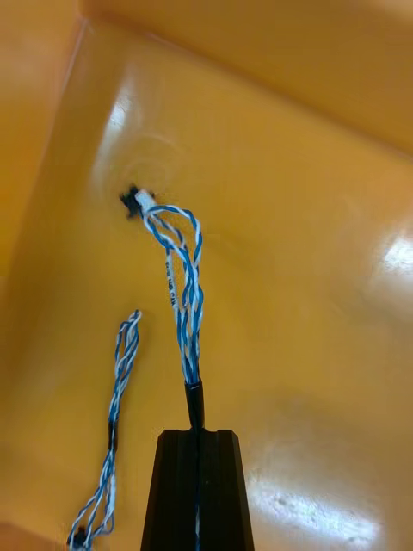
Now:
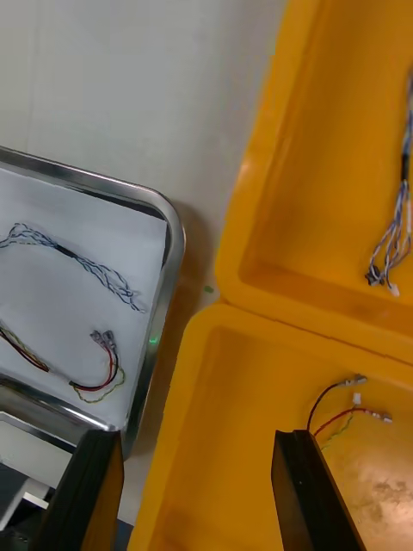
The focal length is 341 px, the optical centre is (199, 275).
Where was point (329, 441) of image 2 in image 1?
out of view
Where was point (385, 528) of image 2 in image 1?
out of view
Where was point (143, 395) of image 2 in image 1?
out of view
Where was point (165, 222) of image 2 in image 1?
out of view
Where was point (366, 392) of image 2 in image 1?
out of view
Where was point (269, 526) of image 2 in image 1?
out of view
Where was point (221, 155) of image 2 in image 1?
out of view
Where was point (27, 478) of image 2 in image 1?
out of view
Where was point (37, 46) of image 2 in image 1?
out of view
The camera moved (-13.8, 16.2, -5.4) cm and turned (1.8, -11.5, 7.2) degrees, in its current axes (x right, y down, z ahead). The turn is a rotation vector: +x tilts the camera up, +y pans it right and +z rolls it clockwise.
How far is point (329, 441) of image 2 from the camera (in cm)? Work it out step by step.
Match in image 1: out of view, so can't triangulate
Depth by eye ~ 28.3 cm
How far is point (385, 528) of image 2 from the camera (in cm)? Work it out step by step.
Match in image 1: out of view, so can't triangulate
Depth by eye ~ 28.7 cm
